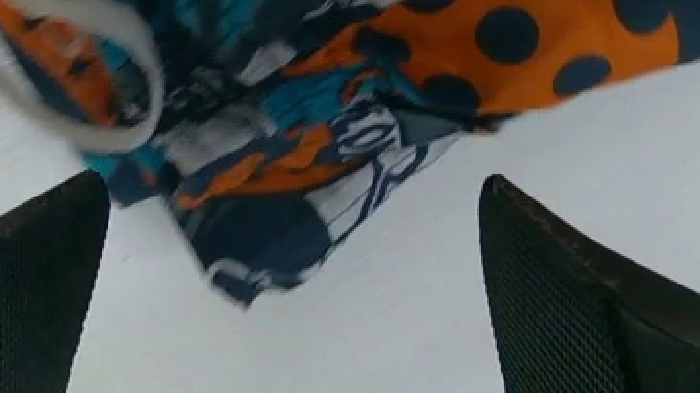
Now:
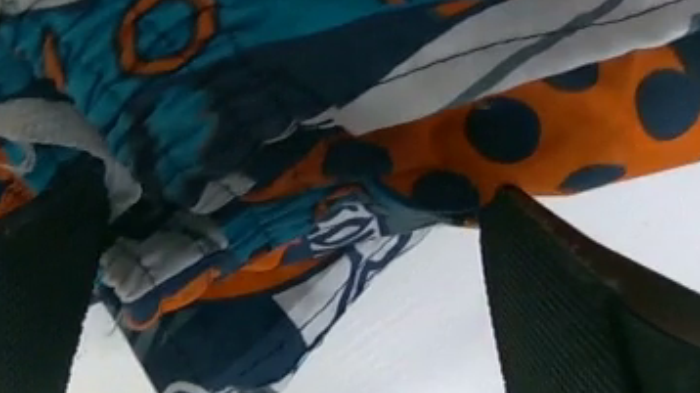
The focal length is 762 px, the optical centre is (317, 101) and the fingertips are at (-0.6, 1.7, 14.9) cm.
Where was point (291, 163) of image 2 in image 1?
[326, 40]
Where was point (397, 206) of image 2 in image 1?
[414, 99]
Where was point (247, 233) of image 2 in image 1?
[286, 105]
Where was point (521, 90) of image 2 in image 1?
out of view
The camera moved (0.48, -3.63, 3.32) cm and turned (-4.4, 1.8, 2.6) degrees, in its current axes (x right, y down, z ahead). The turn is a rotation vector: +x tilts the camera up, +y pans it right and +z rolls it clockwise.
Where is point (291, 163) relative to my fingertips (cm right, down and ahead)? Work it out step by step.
In image 1: (326, 40)
Lens distortion: small
Corrected for the turn = (326, 40) rotated by (4.4, -1.8, -2.6) degrees = (298, -19)
Shift in y = -19 - 163 = -182 px
Pixels from centre = -19 - 101 = -120 px
Depth = (focal length * move down - pixels from centre * move ahead) / shift = (762 * (-3.63) - (-120) * 3.32) / (-182) = (-2766.06 - (-398.4)) / (-182) = -2367.66 / (-182) = 13.0 cm
Right of the camera = (x - centre x) * depth / focal length = (291 - 317) * 13.0 / 762 = -0.4 cm
Down from the camera = (y - centre y) * depth / focal length = (163 - 101) * 13.0 / 762 = 1.1 cm
Offset = (right, down, depth) - fingertips = (-0.4, 1.1, 13.0) - (-0.6, 1.7, 14.9) = (0.2, -0.6, -1.9) cm
If I closed now, would that point be between the fingertips? no
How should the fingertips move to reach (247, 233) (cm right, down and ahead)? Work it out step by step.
In image 1: (286, 105)
Lens distortion: small
Corrected for the turn = (286, 105) rotated by (4.4, -1.8, -2.6) degrees = (261, 48)
Shift in y = 48 - 233 = -185 px
Pixels from centre = 48 - 101 = -53 px
Depth = (focal length * move down - pixels from centre * move ahead) / shift = (762 * (-3.63) - (-53) * 3.32) / (-185) = (-2766.06 - (-175.96)) / (-185) = -2590.1 / (-185) = 14.0 cm
Right of the camera = (x - centre x) * depth / focal length = (247 - 317) * 14.0 / 762 = -1.3 cm
Down from the camera = (y - centre y) * depth / focal length = (233 - 101) * 14.0 / 762 = 2.4 cm
Offset = (right, down, depth) - fingertips = (-1.3, 2.4, 14.0) - (-0.6, 1.7, 14.9) = (-0.7, 0.7, -0.9) cm
If I closed now, would that point be between the fingertips? yes
